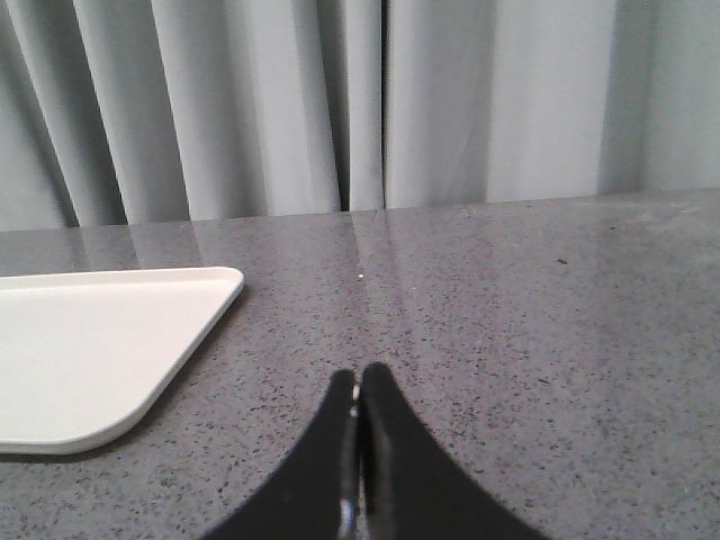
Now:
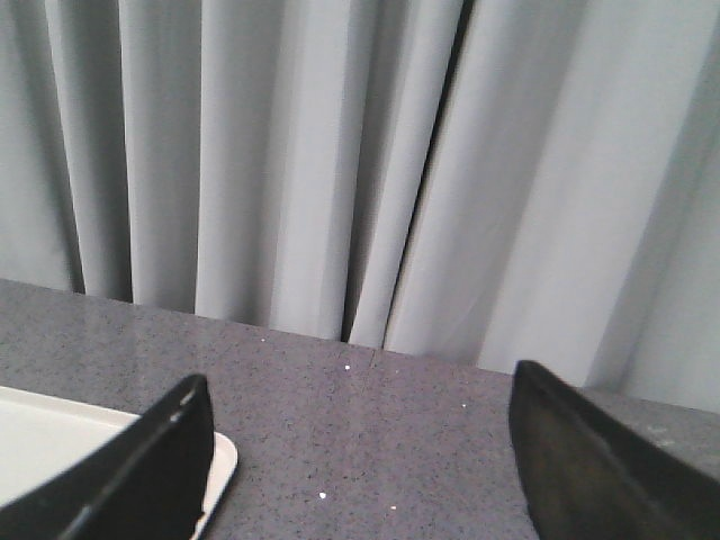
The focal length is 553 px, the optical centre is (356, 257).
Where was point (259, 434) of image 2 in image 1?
[266, 271]
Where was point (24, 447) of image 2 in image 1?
[25, 312]
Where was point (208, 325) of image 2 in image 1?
[205, 223]
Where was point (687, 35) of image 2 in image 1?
out of view
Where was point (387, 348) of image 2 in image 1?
[389, 207]
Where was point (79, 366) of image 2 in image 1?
[77, 263]
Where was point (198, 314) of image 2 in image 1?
[194, 219]
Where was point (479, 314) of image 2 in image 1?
[475, 154]
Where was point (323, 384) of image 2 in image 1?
[327, 236]
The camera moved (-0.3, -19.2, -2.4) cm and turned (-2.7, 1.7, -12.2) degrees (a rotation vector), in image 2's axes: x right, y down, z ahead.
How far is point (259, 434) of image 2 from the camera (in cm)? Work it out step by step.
Match in image 1: (266, 271)
Lens distortion: small
With the camera's turn undone = (266, 271) rotated by (2.7, -1.7, 12.2) degrees = (251, 224)
Parallax in y = 224 − 434 = -210 px
Pixels from centre = 224 − 257 = -33 px
Depth = (focal length × move down − pixels from centre × move ahead) ÷ parallax = (553 × (-19.2) − (-33) × (-2.4)) ÷ (-210) = (-10617.6 − 79.2) ÷ (-210) = -10696.8 ÷ (-210) = 50.9 cm
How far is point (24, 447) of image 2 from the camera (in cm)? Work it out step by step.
Match in image 1: (25, 312)
Lens distortion: small
With the camera's turn undone = (25, 312) rotated by (2.7, -1.7, 12.2) degrees = (1, 213)
Parallax in y = 213 − 447 = -234 px
Pixels from centre = 213 − 257 = -44 px
Depth = (focal length × move down − pixels from centre × move ahead) ÷ parallax = (553 × (-19.2) − (-44) × (-2.4)) ÷ (-234) = (-10617.6 − 105.6) ÷ (-234) = -10723.2 ÷ (-234) = 45.8 cm
